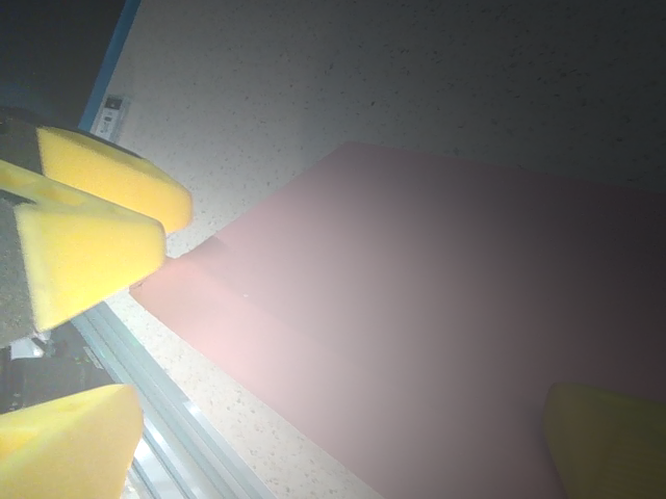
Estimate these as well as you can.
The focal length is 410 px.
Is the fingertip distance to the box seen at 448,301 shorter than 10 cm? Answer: Yes
